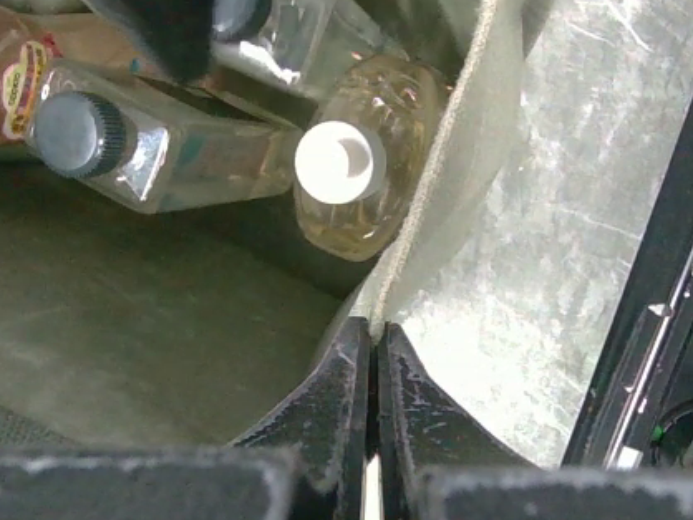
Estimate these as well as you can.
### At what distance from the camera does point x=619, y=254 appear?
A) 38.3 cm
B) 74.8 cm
A

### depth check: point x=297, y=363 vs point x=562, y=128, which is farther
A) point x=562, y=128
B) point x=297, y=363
A

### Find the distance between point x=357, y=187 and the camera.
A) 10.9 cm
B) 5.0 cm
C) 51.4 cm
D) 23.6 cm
D

